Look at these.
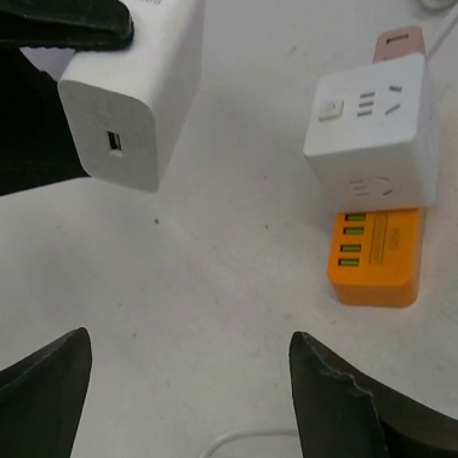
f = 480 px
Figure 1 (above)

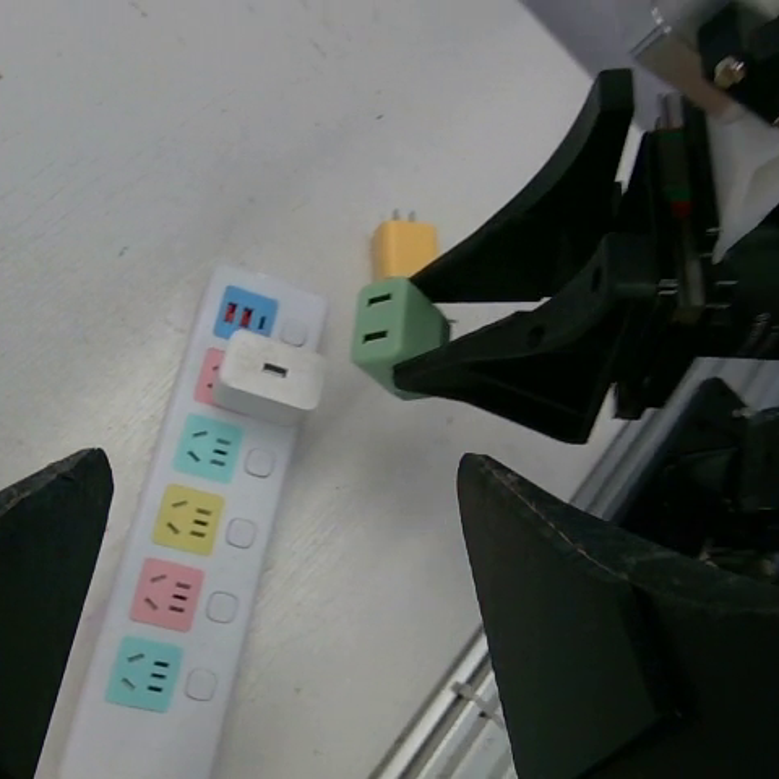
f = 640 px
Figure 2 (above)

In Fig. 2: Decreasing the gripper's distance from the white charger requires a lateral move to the left.
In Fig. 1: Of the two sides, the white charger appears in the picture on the left.
